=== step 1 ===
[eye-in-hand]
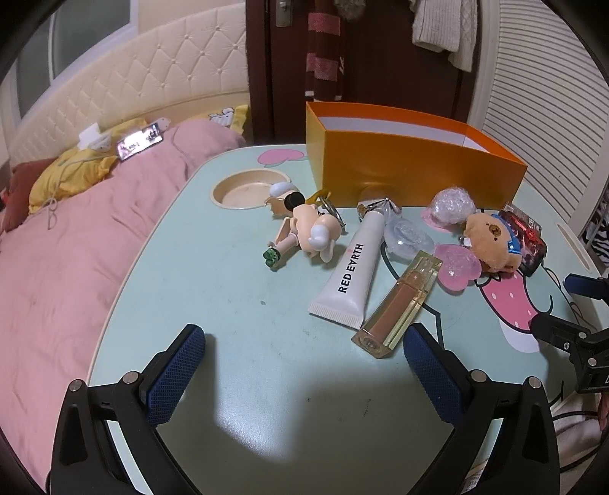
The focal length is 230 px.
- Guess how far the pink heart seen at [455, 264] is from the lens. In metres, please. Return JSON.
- {"value_m": 0.125}
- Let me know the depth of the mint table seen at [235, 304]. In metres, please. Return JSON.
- {"value_m": 0.125}
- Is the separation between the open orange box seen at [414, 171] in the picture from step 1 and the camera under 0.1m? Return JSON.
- {"value": false}
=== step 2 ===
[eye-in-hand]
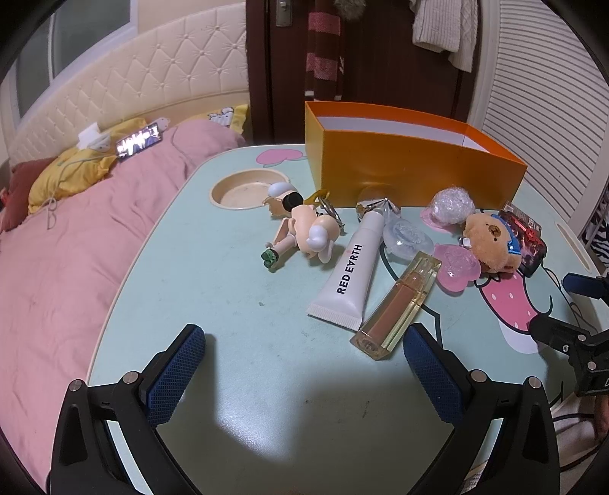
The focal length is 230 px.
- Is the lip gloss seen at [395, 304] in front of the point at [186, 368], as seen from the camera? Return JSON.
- {"value": false}
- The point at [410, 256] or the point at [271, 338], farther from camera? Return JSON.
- {"value": "point at [410, 256]"}
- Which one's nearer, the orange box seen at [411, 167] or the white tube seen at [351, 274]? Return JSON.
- {"value": "white tube"}
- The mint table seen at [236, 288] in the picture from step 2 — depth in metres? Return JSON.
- {"value_m": 0.133}
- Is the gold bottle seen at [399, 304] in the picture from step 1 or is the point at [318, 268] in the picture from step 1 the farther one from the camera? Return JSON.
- {"value": "point at [318, 268] in the picture from step 1"}
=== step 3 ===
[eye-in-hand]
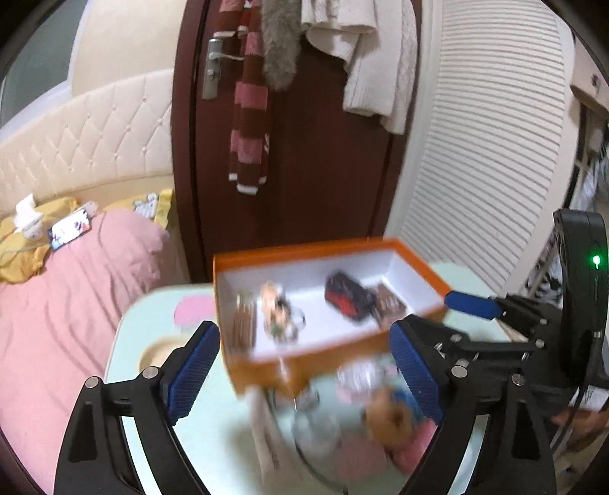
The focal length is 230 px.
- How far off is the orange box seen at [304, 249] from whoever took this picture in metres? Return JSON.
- {"value_m": 0.259}
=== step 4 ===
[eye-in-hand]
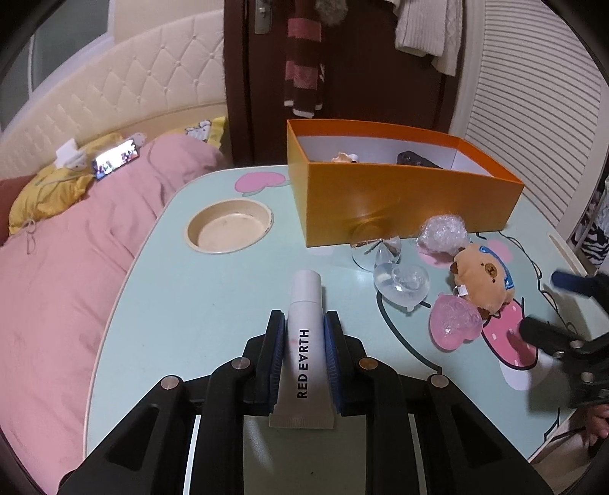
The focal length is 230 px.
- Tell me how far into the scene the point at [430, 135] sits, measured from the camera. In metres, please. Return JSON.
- {"value_m": 0.231}
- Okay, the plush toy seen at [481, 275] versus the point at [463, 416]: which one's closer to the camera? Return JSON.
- {"value": "point at [463, 416]"}
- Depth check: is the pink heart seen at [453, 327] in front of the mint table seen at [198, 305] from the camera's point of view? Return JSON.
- {"value": true}
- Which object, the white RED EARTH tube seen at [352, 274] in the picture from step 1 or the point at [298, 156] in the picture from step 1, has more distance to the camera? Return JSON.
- {"value": "point at [298, 156] in the picture from step 1"}
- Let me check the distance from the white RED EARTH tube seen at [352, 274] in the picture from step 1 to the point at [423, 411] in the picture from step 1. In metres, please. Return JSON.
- {"value_m": 0.081}
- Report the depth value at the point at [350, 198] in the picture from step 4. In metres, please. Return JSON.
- {"value_m": 0.144}
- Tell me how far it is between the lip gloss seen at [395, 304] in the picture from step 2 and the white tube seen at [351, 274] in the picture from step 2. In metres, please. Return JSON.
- {"value_m": 0.029}
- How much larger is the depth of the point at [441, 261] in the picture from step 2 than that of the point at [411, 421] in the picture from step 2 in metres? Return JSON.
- {"value_m": 0.044}
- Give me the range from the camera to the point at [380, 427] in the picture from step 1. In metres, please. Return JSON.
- {"value_m": 0.079}
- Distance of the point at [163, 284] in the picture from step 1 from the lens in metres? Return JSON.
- {"value_m": 0.134}
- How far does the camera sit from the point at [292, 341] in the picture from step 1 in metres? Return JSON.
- {"value_m": 0.111}
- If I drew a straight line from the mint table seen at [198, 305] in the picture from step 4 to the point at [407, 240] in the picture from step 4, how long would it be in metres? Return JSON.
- {"value_m": 0.166}
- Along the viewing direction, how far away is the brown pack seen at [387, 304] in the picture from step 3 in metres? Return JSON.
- {"value_m": 0.258}
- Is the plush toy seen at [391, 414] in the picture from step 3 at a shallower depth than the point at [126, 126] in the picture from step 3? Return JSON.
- {"value": true}
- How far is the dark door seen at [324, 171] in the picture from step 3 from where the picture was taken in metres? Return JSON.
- {"value_m": 0.742}
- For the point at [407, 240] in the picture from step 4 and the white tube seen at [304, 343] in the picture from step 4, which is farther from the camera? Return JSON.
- {"value": "point at [407, 240] in the picture from step 4"}
